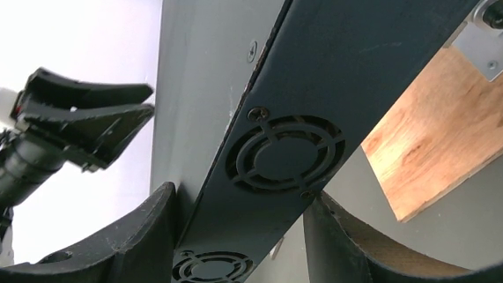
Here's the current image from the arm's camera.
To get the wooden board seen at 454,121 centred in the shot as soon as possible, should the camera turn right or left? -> right
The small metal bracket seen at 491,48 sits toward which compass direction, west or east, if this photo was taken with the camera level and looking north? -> east
